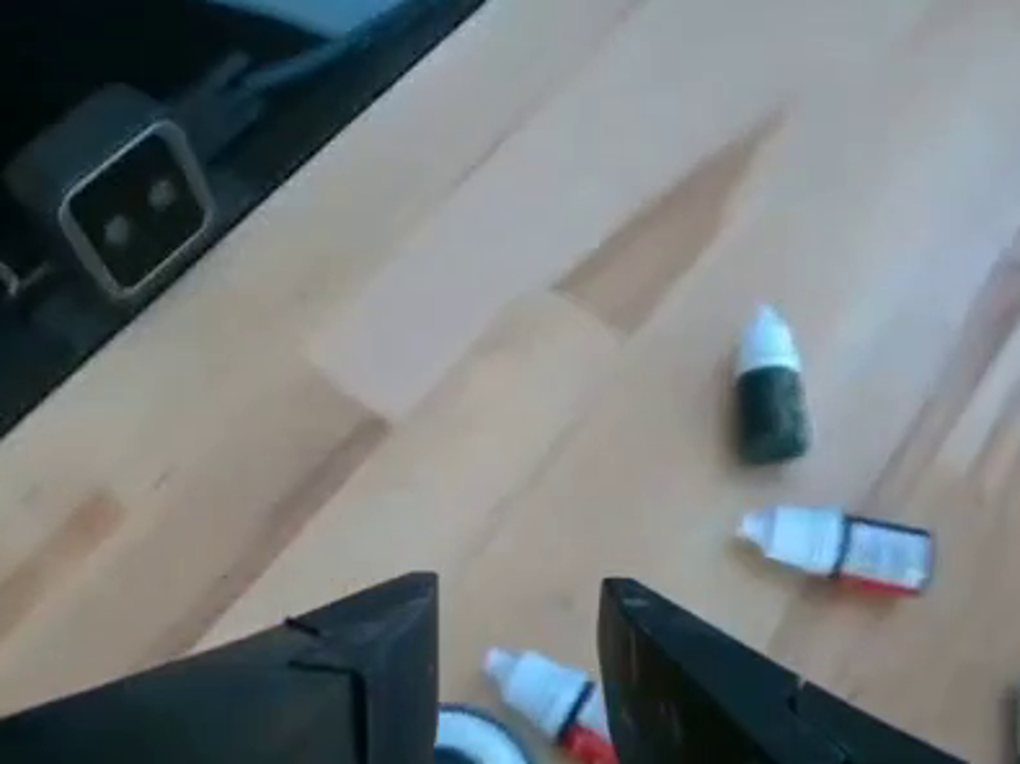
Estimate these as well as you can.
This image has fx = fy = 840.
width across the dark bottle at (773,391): 1.9 cm
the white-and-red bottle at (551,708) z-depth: 21.0 cm
